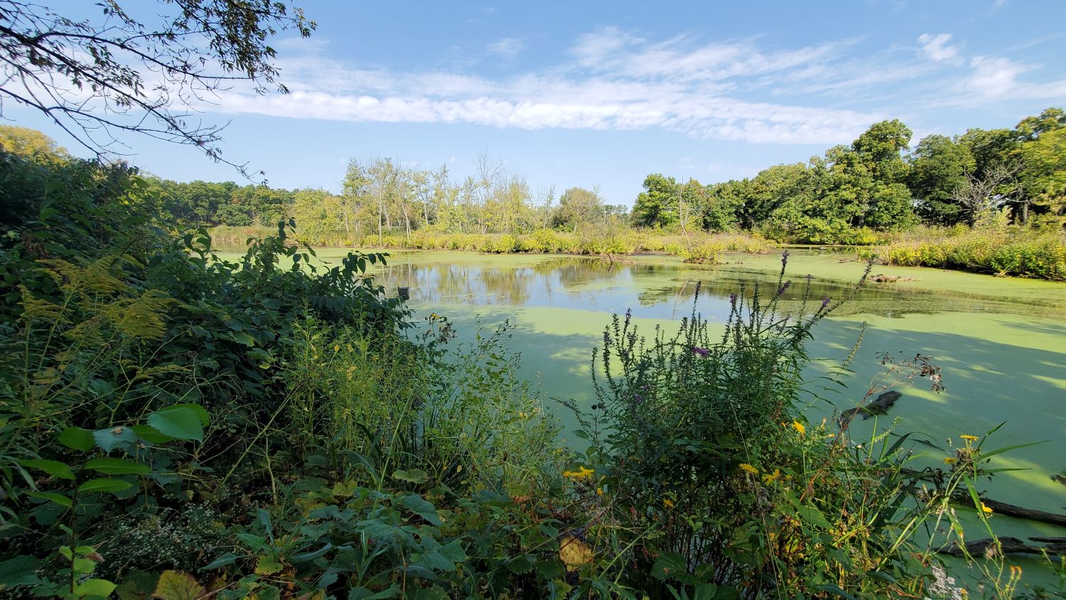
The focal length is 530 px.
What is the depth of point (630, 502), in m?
2.722
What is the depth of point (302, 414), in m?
3.162
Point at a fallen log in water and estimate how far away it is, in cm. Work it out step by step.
Location: (870, 408)
Edge pixels: (840, 422), (901, 394)
Span in pixels = sqrt((901 - 840)^2 + (422 - 394)^2) = 67 px
Actual span ≈ 50.0 cm
Distance from the camera = focal length * actual span / span in pixels = 530 * 50.0 / 67 = 395.5 cm
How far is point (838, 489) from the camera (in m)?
2.726
